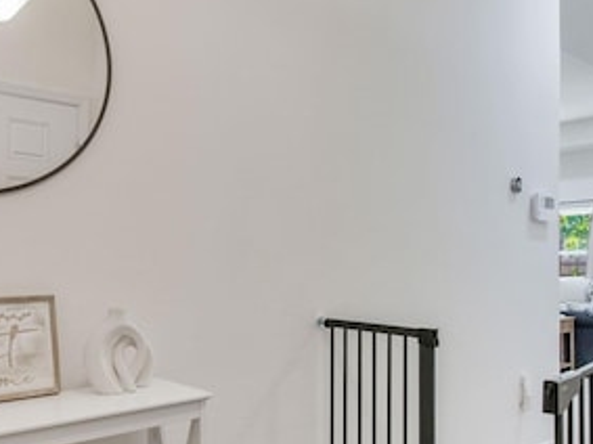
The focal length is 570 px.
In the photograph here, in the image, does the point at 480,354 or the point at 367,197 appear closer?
the point at 367,197

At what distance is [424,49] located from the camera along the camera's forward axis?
2.70 meters

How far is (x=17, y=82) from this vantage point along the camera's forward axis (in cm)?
157

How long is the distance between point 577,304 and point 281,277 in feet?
16.4

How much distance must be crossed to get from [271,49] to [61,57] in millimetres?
770

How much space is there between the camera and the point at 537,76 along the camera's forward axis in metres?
3.28

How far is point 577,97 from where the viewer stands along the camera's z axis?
23.9 ft

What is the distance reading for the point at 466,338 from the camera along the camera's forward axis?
2.81 metres

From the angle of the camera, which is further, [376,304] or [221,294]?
[376,304]

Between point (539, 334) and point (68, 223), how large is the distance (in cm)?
268

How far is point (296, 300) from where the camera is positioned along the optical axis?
84.0 inches

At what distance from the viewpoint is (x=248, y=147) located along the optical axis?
2040mm

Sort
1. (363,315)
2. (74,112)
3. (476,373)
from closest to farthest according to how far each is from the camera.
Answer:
(74,112) → (363,315) → (476,373)

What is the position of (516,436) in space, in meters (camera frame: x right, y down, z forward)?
(1.21, 1.19, 3.03)

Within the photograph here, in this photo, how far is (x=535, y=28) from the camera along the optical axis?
3.28 metres

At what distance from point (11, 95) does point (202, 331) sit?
2.92ft

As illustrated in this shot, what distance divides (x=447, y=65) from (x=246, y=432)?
76.5 inches

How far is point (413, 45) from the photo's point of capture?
8.72 feet

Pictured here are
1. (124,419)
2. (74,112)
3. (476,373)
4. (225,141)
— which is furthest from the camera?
(476,373)

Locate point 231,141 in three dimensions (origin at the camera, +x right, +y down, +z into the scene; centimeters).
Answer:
(-22, -27, 200)

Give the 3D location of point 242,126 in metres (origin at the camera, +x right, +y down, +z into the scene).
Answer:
(-0.19, -0.33, 2.03)

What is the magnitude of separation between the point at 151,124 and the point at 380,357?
53.3 inches
